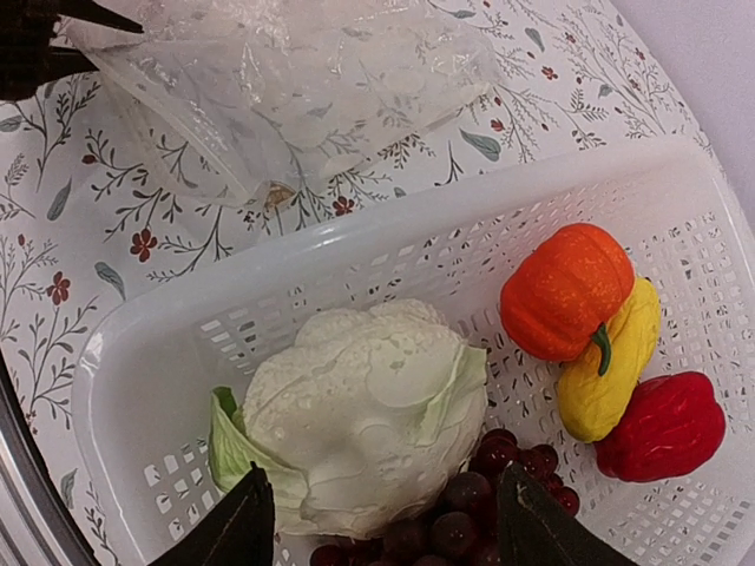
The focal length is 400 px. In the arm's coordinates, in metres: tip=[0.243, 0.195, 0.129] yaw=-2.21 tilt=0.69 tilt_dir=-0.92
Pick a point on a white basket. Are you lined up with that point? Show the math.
White basket: pixel (441, 247)
Going straight down, the gripper lands at: (360, 456)
Error right in the image ≈ 0.031 m
Error up in the image ≈ 0.074 m
Image right, in the arm's axes = (cos(yaw), sin(yaw)) = (cos(-2.21), sin(-2.21)) = (-0.597, -0.803)
Image up, in the arm's axes = (-sin(yaw), cos(yaw)) = (0.803, -0.597)
Move = error right · image right + error up · image up = 0.031 · (-0.597, -0.803) + 0.074 · (0.803, -0.597) = (0.041, -0.069) m
Target = tip + move = (0.243, 0.195) + (0.041, -0.069) = (0.284, 0.126) m
Length of the move = √(0.041² + (-0.069)²) = 0.080 m
Lined up (within 0.02 m)? 0.080 ≥ 0.02, so no
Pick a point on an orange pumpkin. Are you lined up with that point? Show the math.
Orange pumpkin: pixel (564, 291)
Going straight down, the gripper lands at: (360, 456)
Error right in the image ≈ 0.098 m
Error up in the image ≈ 0.061 m
Image right, in the arm's axes = (cos(yaw), sin(yaw)) = (cos(-2.21), sin(-2.21)) = (-0.597, -0.803)
Image up, in the arm's axes = (-sin(yaw), cos(yaw)) = (0.803, -0.597)
Move = error right · image right + error up · image up = 0.098 · (-0.597, -0.803) + 0.061 · (0.803, -0.597) = (-0.010, -0.115) m
Target = tip + move = (0.243, 0.195) + (-0.010, -0.115) = (0.233, 0.080) m
Length of the move = √((-0.010)² + (-0.115)²) = 0.115 m
Lined up (within 0.02 m)? 0.115 ≥ 0.02, so no
